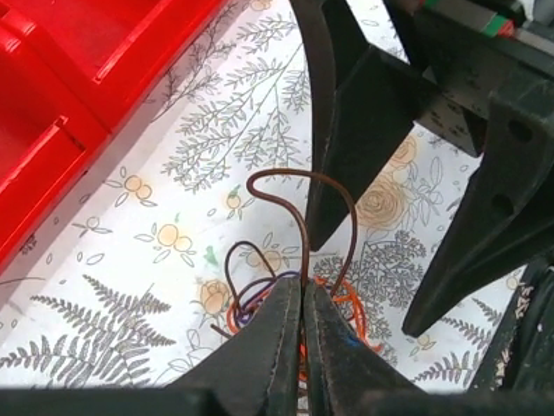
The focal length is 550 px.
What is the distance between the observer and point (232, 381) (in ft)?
0.262

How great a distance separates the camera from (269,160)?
341 millimetres

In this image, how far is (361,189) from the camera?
26.2 centimetres

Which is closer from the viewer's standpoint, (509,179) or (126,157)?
(509,179)

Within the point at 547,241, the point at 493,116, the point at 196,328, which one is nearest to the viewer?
the point at 493,116

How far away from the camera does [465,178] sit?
360mm

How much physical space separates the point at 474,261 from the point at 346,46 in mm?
93

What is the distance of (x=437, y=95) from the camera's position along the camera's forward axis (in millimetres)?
215

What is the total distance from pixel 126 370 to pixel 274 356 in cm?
22.3

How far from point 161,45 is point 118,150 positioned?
0.065 meters

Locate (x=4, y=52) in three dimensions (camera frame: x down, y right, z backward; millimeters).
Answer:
(-69, -120, -251)

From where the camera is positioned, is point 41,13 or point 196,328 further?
point 41,13

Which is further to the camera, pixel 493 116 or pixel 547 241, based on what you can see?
pixel 547 241

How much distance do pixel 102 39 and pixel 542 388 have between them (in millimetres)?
346

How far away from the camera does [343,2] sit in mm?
192

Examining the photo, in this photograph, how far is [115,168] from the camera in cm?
32.3

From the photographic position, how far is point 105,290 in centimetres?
30.1

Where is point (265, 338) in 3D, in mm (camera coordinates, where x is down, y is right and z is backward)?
(24, -2, -99)

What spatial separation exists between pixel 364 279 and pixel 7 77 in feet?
0.713

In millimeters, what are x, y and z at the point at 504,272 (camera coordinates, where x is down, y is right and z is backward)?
(27, 94, -220)

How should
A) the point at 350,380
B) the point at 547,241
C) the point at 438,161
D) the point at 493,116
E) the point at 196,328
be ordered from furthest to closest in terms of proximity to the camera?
the point at 438,161, the point at 196,328, the point at 547,241, the point at 493,116, the point at 350,380

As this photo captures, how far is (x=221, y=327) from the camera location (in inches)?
12.01

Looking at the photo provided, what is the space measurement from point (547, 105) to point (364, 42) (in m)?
0.088
